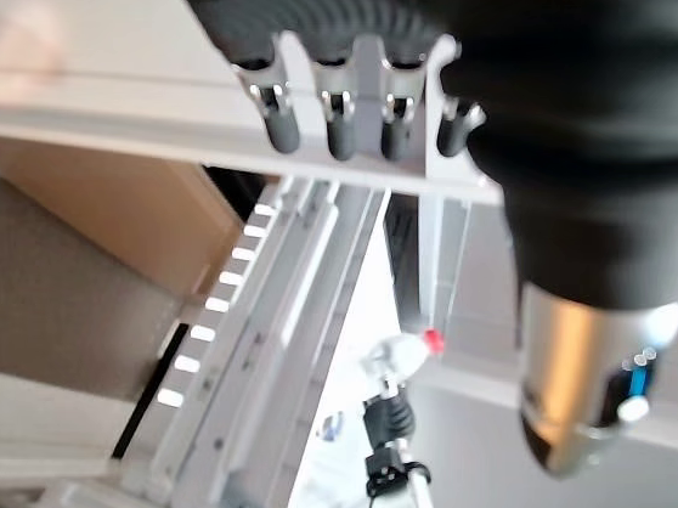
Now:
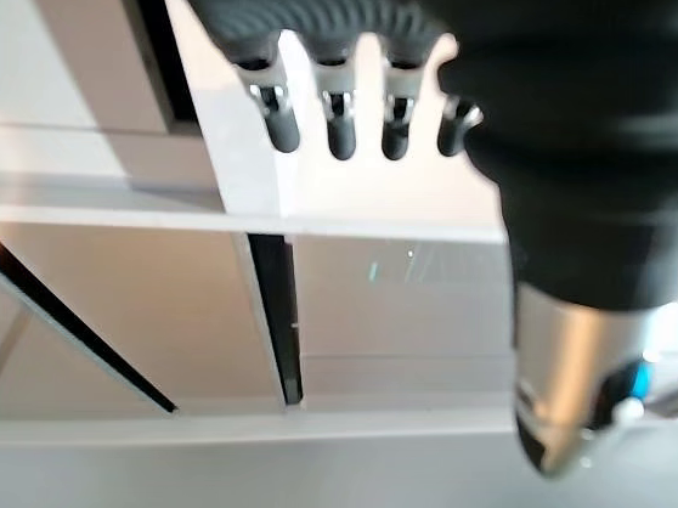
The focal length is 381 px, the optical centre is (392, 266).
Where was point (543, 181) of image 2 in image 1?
on the gripper
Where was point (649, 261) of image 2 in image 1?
on the gripper
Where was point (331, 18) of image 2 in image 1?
on the gripper
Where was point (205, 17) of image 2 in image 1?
on the gripper
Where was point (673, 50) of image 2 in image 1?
on the gripper
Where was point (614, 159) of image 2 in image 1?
on the gripper
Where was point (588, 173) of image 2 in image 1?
on the gripper
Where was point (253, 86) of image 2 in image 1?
on the gripper
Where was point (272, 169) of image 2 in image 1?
hidden
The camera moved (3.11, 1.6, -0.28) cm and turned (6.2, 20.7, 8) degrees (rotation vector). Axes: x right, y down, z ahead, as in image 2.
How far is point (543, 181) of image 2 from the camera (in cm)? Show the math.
Match in image 1: it moves with the camera, so can't triangulate
Depth by eye: about 6.3 cm
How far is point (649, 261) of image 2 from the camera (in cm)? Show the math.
Match in image 1: it moves with the camera, so can't triangulate
Depth by eye: about 6.3 cm
